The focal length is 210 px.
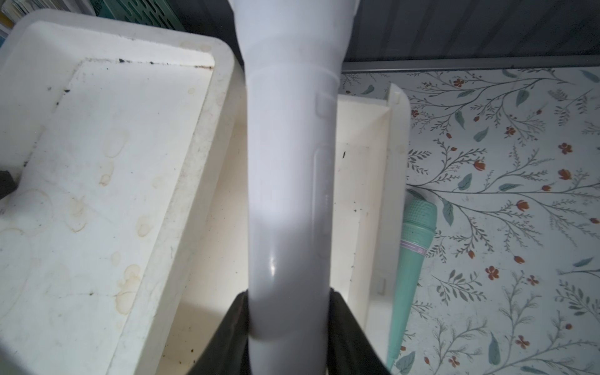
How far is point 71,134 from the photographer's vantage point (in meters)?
0.188

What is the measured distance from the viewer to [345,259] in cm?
19.5

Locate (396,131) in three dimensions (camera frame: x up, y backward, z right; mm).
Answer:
(36, -152, 76)

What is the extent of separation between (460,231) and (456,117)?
7.23 inches

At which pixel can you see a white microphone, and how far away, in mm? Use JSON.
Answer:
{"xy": [288, 162], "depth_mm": 64}

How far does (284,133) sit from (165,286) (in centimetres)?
11.7

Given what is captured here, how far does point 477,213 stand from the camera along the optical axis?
12.65 inches

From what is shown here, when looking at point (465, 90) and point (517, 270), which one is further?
point (465, 90)

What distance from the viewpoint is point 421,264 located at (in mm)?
293

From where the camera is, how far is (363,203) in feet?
0.668

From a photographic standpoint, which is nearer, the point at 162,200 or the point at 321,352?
the point at 321,352

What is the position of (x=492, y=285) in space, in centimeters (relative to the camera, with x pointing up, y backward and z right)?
(-13.3, -29.5, 28.3)

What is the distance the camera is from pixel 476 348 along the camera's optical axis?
28.0 cm

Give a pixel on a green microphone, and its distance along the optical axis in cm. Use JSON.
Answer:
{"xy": [412, 253], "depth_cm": 29.1}

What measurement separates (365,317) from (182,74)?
0.722 feet

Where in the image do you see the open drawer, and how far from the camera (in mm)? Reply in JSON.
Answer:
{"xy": [394, 145], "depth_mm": 150}

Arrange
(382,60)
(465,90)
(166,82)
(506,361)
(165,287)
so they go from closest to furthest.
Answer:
(165,287), (166,82), (506,361), (465,90), (382,60)

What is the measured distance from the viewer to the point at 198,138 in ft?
0.472

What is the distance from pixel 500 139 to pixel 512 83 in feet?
0.333

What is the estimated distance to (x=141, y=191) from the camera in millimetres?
157
